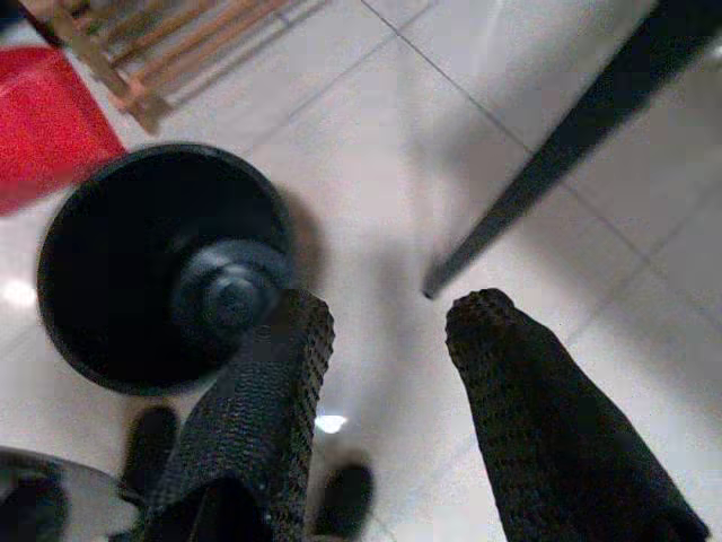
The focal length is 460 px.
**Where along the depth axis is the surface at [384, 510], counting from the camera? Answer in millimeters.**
604 mm

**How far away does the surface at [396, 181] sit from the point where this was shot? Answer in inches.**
27.5 in

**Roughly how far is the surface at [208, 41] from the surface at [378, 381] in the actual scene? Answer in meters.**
0.591 m

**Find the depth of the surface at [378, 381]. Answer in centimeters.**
63.8 cm

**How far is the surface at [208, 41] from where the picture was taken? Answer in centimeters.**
72.3 cm

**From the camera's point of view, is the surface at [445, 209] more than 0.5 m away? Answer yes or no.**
yes

